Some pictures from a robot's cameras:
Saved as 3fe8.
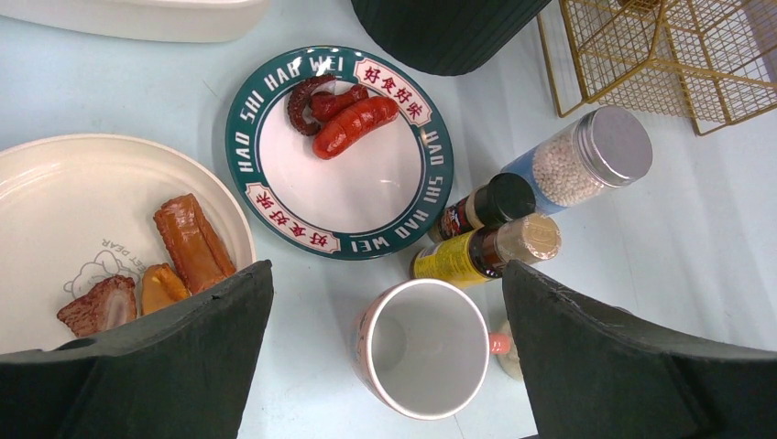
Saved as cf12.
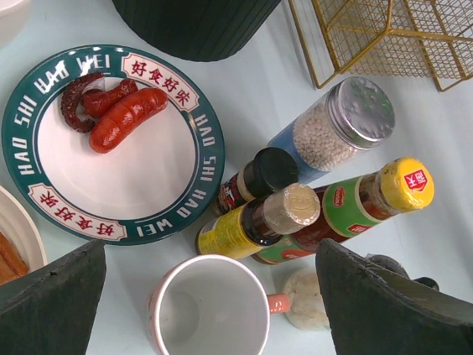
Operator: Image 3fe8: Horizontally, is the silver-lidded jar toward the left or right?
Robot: Right
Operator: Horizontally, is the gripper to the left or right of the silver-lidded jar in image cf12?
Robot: Left
